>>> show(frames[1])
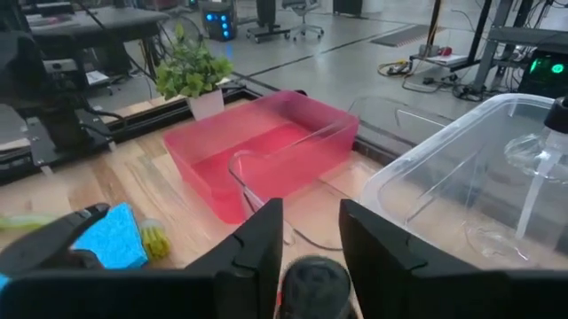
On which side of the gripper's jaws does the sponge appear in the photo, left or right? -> Left
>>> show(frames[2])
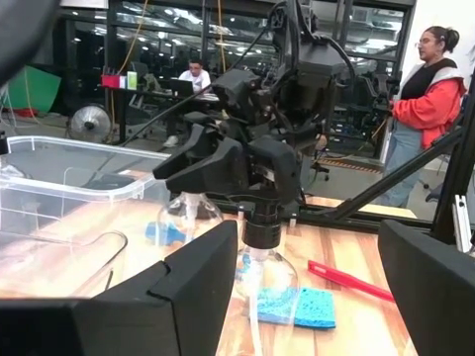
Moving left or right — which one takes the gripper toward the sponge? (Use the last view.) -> Right
